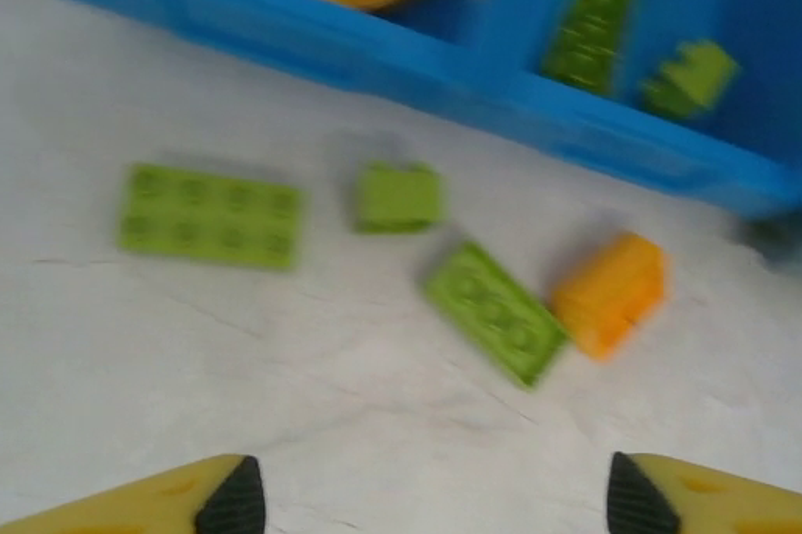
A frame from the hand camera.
Q: To approach the flat green brick located at (211, 215) from the side away from the orange brick located at (611, 293), do I come in from the left or right, in the camera view?
A) left B) right
A: A) left
Q: Going sideways from the right border of the picture to the flat green brick located at (211, 215), would the path cross the slanted green brick located at (494, 312)'s horizontal position?
A) no B) yes
A: B) yes
